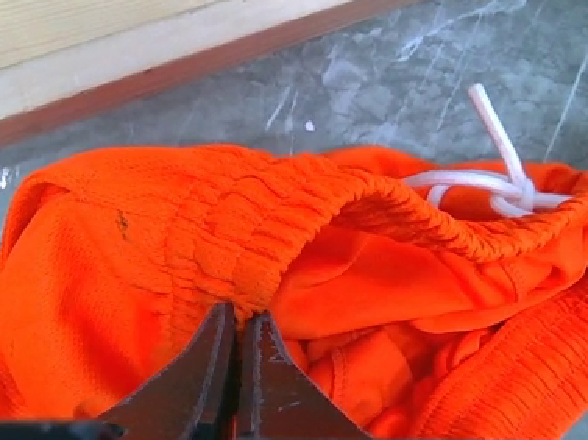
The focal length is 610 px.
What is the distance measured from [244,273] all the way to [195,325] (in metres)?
0.020

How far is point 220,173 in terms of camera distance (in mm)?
180

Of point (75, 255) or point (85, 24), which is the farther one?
point (85, 24)

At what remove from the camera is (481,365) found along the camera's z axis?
26.3cm

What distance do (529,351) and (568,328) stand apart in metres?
0.019

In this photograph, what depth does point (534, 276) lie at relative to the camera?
0.817 ft

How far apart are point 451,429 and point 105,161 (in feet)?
0.580

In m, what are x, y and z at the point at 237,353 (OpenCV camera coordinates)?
(-0.011, 0.025, 0.113)

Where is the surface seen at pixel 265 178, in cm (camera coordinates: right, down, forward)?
(-0.8, -1.1, 17.2)

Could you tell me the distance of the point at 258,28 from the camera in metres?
0.239

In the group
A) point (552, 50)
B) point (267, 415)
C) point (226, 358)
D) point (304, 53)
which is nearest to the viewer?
point (267, 415)

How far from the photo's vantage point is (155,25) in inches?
8.71

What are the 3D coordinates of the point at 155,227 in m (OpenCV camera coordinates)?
(-0.040, 0.002, 0.174)

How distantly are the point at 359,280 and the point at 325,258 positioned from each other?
0.064ft

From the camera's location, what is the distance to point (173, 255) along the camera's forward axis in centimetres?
16.7

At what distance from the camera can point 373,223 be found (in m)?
0.190

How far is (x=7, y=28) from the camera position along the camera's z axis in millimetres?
243

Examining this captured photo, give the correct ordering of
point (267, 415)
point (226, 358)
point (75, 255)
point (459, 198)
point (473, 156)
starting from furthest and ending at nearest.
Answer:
point (473, 156), point (459, 198), point (75, 255), point (226, 358), point (267, 415)

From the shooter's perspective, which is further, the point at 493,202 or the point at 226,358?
the point at 493,202

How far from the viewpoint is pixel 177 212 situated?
172 millimetres

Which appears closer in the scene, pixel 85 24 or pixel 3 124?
pixel 3 124

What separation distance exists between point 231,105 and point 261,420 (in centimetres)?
22.5

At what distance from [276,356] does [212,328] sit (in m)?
0.022
